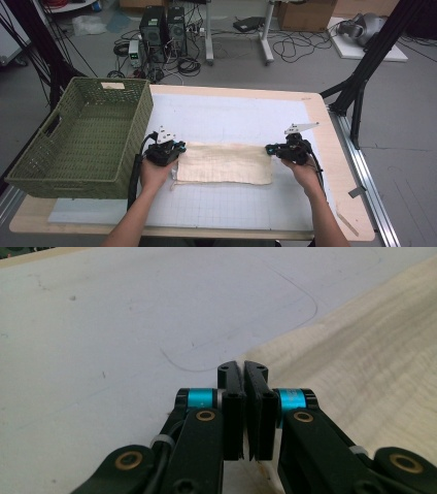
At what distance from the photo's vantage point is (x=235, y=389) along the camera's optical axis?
0.082 metres

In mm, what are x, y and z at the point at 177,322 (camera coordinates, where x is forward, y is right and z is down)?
(183, -33, -39)

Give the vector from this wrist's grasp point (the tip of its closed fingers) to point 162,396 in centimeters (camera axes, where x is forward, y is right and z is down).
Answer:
(2.8, -4.5, 0.9)

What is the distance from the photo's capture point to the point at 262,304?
7.85 inches

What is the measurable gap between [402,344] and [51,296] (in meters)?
0.301

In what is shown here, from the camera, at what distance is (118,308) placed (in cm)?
19.3

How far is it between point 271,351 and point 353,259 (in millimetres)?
193

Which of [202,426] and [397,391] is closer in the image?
[202,426]

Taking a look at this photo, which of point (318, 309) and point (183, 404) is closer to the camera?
point (183, 404)

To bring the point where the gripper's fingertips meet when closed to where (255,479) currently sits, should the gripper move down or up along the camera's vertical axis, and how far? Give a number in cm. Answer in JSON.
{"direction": "down", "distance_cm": 4.7}

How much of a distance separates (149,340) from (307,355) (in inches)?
4.50

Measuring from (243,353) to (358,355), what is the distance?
0.085m

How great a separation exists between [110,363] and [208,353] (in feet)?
0.228

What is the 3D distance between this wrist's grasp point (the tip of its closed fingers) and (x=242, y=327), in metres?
0.080

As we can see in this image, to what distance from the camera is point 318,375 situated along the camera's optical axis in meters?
0.148

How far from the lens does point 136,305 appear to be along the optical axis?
19.6 cm

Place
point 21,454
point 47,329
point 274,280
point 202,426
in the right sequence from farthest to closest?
1. point 274,280
2. point 47,329
3. point 21,454
4. point 202,426

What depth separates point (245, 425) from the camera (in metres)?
0.092

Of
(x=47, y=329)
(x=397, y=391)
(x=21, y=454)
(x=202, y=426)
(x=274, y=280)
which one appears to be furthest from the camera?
(x=274, y=280)

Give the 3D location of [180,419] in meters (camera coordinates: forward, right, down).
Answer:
(0.076, -0.013, 0.017)

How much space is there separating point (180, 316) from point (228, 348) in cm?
5.3

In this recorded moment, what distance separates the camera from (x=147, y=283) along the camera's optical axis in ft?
0.710

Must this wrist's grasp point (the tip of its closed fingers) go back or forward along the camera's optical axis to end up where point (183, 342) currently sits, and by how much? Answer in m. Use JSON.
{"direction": "forward", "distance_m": 0.057}

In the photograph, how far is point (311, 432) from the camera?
6.4 centimetres

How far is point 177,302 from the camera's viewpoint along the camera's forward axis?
200 millimetres

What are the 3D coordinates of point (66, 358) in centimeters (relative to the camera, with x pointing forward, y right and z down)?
(15.9, -10.9, -0.8)

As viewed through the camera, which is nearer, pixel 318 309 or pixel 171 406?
pixel 171 406
